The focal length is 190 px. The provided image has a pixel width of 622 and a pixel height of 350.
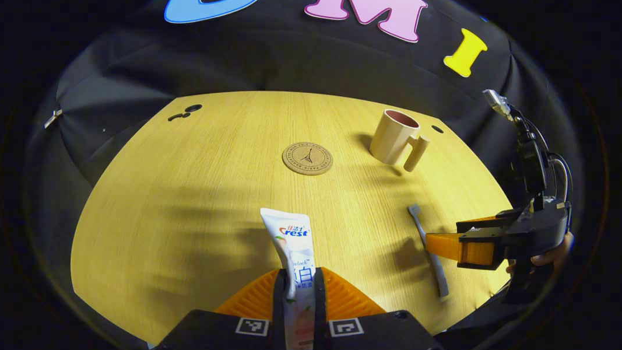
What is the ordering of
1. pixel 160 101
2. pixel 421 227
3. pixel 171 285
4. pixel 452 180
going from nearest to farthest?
pixel 171 285 → pixel 421 227 → pixel 452 180 → pixel 160 101

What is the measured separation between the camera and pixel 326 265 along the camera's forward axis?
0.643 ft

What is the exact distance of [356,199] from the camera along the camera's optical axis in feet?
0.92

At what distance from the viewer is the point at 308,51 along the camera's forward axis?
1.419 feet

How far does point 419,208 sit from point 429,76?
1.856 feet

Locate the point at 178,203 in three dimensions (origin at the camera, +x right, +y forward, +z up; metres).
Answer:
(-0.193, 0.220, -0.044)

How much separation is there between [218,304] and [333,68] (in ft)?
2.19

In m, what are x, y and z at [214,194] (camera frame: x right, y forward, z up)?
(-0.141, 0.245, -0.030)

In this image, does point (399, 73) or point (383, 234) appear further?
point (399, 73)

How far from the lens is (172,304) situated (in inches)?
4.56

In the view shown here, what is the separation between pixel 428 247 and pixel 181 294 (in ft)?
1.09

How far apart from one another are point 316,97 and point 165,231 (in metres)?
0.57

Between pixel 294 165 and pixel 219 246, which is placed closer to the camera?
pixel 219 246

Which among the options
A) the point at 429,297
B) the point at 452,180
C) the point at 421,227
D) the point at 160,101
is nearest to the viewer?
the point at 429,297

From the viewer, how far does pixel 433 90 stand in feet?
1.74

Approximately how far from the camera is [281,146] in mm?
347

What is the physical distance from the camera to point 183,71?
0.40m

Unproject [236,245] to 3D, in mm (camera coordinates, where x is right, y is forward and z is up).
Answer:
(-90, 196, -95)

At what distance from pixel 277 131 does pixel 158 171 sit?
0.854 ft

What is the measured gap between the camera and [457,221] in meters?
0.27

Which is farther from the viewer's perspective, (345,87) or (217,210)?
(345,87)

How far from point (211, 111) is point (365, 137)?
0.40 m

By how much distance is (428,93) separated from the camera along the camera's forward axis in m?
0.55
